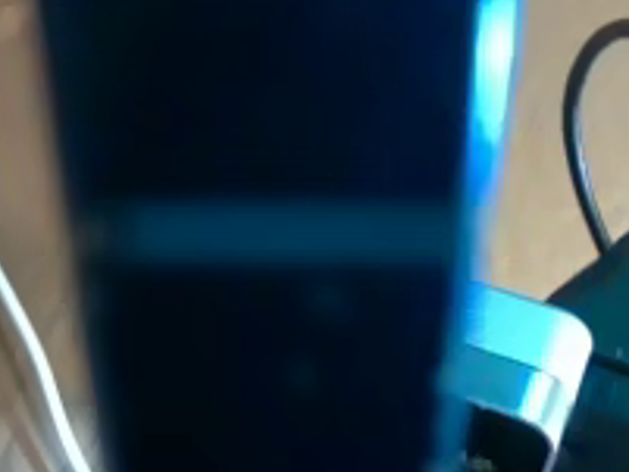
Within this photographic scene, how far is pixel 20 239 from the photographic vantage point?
2.031 feet

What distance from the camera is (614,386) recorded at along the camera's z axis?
0.19 m

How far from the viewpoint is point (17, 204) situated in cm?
62.5

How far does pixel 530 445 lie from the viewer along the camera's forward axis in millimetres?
167

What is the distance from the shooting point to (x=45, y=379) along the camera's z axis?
1.936 ft

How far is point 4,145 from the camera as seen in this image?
630 mm

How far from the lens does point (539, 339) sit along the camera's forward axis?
16.5 cm

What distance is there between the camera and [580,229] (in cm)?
92.4
